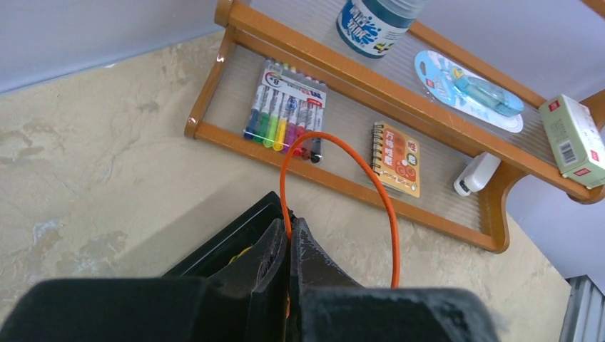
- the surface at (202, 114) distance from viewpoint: 0.354 m
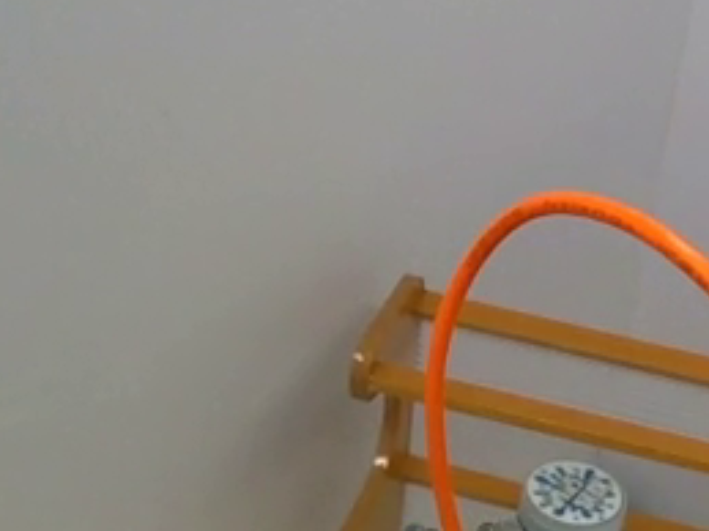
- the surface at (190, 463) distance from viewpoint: 0.753 m
